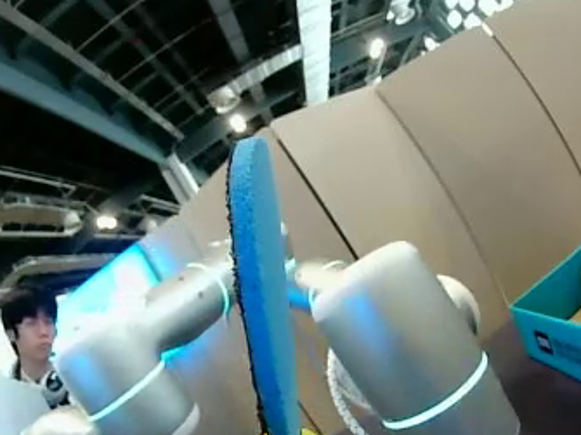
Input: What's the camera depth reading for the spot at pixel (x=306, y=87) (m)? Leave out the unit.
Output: 6.09
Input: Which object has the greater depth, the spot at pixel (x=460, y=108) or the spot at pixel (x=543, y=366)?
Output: spot at pixel (x=460, y=108)
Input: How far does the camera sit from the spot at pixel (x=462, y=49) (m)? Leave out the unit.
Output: 1.77
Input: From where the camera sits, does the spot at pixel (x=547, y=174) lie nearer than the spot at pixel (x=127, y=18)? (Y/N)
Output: Y.
